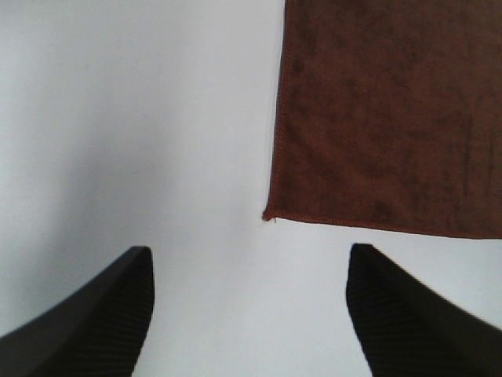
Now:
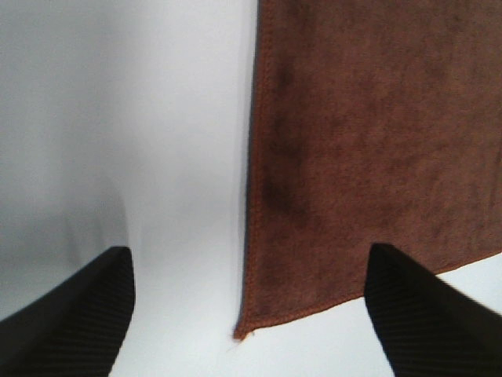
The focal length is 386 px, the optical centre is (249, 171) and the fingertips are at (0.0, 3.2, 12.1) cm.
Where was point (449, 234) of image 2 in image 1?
[427, 204]
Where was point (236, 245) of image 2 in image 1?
[267, 155]
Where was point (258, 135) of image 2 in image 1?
[282, 94]
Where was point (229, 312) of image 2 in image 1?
[260, 201]
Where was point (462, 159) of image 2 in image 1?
[431, 149]
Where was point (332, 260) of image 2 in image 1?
[330, 189]
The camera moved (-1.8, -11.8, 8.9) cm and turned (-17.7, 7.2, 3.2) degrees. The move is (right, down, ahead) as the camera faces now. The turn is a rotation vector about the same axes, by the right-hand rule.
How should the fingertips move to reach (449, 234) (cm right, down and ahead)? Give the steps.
Same point in image 1: (427, 204)
Lens distortion: small
Without the rotation = (427, 204) rotated by (17.7, -7.2, -3.2) degrees = (373, 76)
Disparity in y = 76 − 234 = -158 px
Pixels from centre = 76 − 171 = -95 px
Depth = (focal length × move down − pixels from centre × move ahead) / disparity = (386 × (-11.8) − (-95) × 8.9) / (-158) = (-4554.8 − (-845.5)) / (-158) = -3709.3 / (-158) = 23.5 cm
Right of the camera = (x − centre x) × depth / focal length = (449 − 249) × 23.5 / 386 = 12.2 cm
Down from the camera = (y − centre y) × depth / focal length = (234 − 171) × 23.5 / 386 = 3.8 cm
From the fingertips = (right, down, depth) − fingertips = (12.2, 3.8, 23.5) − (0.0, 3.2, 12.1) = (12.2, 0.6, 11.4) cm
Between the fingers? no
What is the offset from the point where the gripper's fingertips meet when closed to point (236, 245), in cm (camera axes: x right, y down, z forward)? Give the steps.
Same point in image 1: (267, 155)
Lens distortion: small
Without the rotation = (267, 155) rotated by (17.7, -7.2, -3.2) degrees = (213, 30)
Disparity in y = 30 − 245 = -215 px
Pixels from centre = 30 − 171 = -141 px
Depth = (focal length × move down − pixels from centre × move ahead) / disparity = (386 × (-11.8) − (-141) × 8.9) / (-215) = (-4554.8 − (-1254.9)) / (-215) = -3299.9 / (-215) = 15.3 cm
Right of the camera = (x − centre x) × depth / focal length = (236 − 249) × 15.3 / 386 = -0.5 cm
Down from the camera = (y − centre y) × depth / focal length = (245 − 171) × 15.3 / 386 = 2.9 cm
From the fingertips = (right, down, depth) − fingertips = (-0.5, 2.9, 15.3) − (0.0, 3.2, 12.1) = (-0.5, -0.3, 3.2) cm
Between the fingers? no
